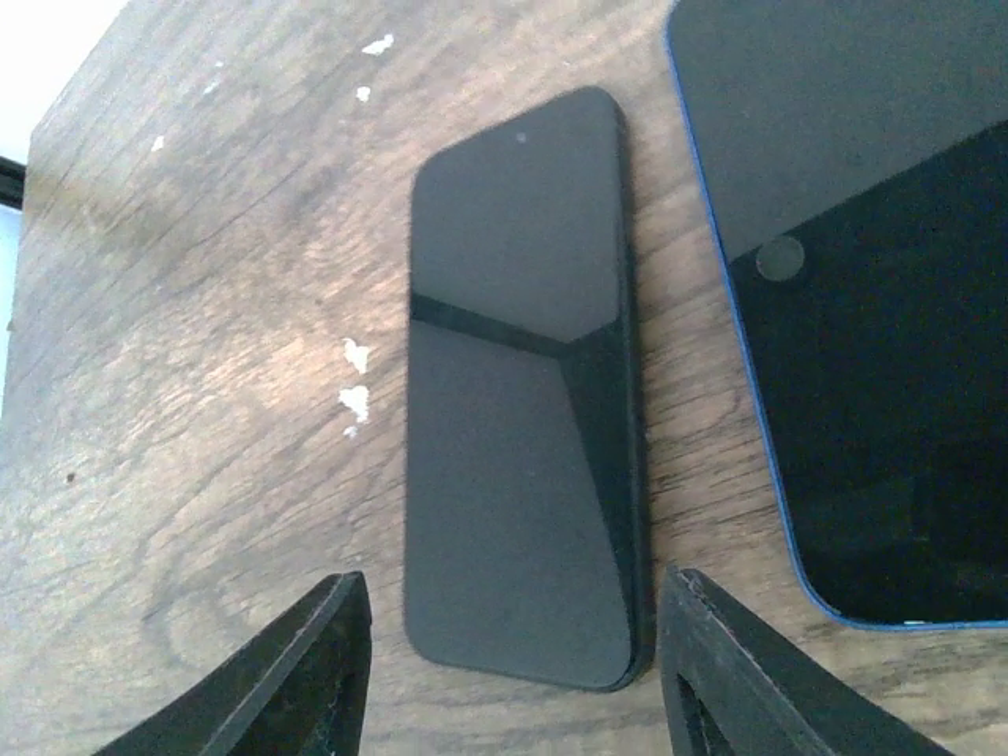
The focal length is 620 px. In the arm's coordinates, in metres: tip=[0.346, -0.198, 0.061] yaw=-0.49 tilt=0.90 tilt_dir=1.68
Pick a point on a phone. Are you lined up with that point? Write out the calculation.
Phone: at (529, 563)
Going straight down, the gripper lands at: (640, 591)
Offset right in the picture ≈ -0.027 m
Offset up in the picture ≈ 0.006 m
Picture right, in the arm's axes = (cos(yaw), sin(yaw)) = (cos(-0.49), sin(-0.49)) = (0.882, -0.471)
Picture up, in the arm's axes = (-sin(yaw), cos(yaw)) = (0.471, 0.882)
Move = offset right * picture right + offset up * picture up = -0.027 * (0.882, -0.471) + 0.006 * (0.471, 0.882) = (-0.021, 0.018) m
Goal = tip + move = (0.346, -0.198) + (-0.021, 0.018) = (0.325, -0.180) m
Length of the move = sqrt((-0.021)^2 + 0.018^2) = 0.028 m
Lined up (within 0.02 m)? 0.028 >= 0.02, so no
